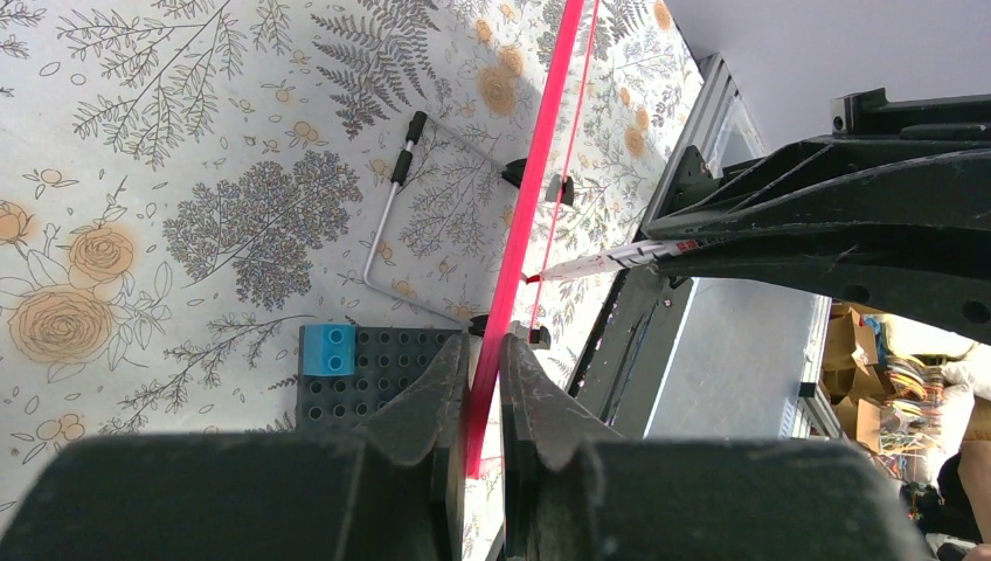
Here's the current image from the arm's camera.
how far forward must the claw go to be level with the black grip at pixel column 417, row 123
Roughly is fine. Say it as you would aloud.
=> eleven inches
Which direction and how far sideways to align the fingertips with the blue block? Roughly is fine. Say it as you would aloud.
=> four inches to the left
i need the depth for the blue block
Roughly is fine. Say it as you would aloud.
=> twelve inches
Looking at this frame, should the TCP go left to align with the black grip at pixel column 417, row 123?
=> yes
